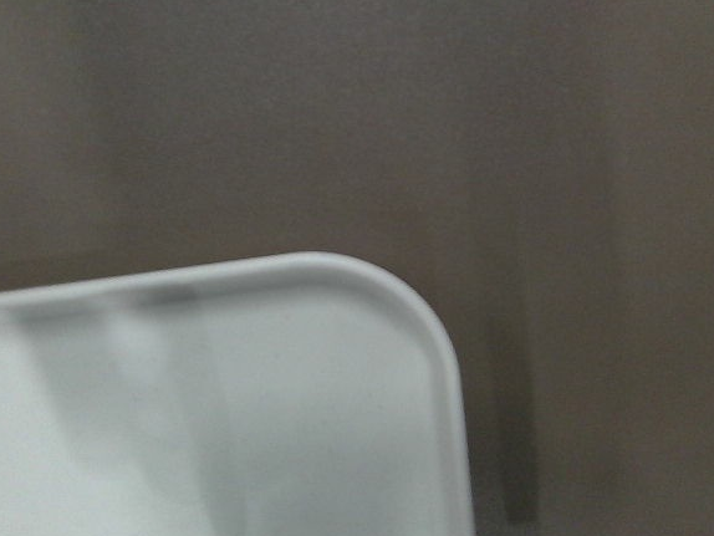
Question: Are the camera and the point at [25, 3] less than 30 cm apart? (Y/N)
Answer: Y

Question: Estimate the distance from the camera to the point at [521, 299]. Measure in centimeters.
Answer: Close to 14.4 cm.

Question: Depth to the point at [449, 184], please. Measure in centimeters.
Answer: Looks like 13.7 cm.

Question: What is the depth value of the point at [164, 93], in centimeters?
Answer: Depth: 13.2 cm.

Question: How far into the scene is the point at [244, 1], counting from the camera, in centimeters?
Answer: The depth is 12.8 cm.

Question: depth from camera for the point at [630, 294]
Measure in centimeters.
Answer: 14.4 cm from the camera.

